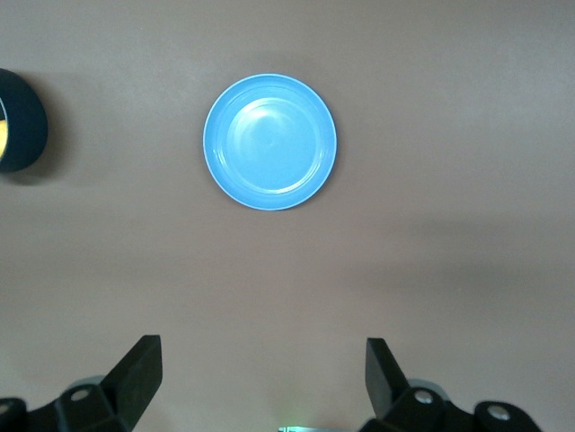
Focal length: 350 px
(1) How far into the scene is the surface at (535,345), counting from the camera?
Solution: 58.2 cm
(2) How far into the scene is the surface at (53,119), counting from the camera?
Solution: 55.1 cm
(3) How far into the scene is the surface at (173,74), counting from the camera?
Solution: 52.3 cm
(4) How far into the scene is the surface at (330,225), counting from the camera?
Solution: 56.0 cm
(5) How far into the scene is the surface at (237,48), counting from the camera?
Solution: 50.9 cm
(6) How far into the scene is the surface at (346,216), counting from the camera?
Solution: 55.5 cm
